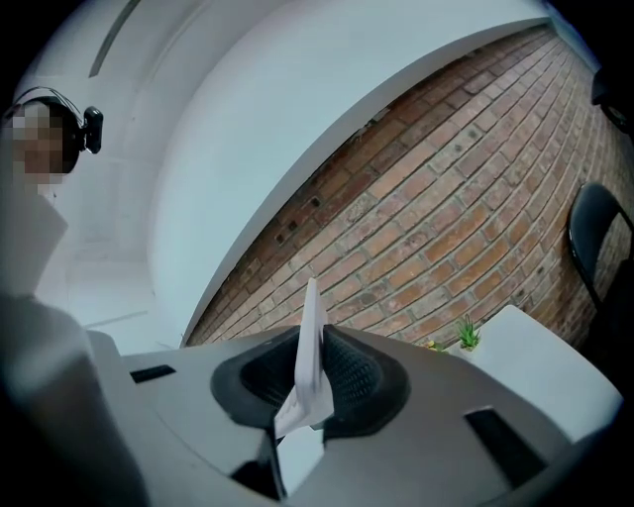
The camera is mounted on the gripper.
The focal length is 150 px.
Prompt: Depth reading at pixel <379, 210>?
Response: 16.2 in

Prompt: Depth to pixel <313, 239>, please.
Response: 20.2 in

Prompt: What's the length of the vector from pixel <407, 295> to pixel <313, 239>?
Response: 13.7 in

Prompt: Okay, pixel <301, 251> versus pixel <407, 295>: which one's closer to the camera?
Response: pixel <407, 295>

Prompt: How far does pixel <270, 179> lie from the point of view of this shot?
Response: 15.5 in

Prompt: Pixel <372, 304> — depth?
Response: 17.3 in

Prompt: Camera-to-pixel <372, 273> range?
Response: 17.1 in

